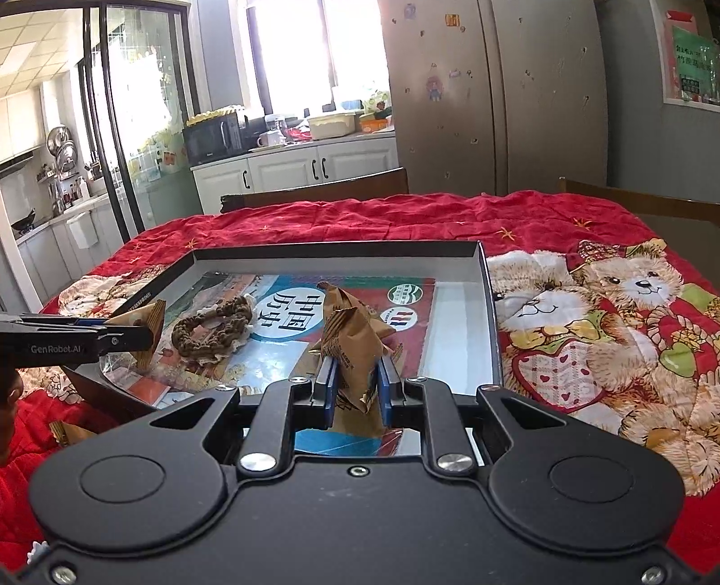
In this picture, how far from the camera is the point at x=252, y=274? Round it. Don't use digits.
thirty-five centimetres

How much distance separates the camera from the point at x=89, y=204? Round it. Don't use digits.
two hundred four centimetres

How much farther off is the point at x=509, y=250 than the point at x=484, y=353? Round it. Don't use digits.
thirteen centimetres

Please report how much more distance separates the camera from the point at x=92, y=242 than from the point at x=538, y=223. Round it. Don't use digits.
one hundred seventy-six centimetres

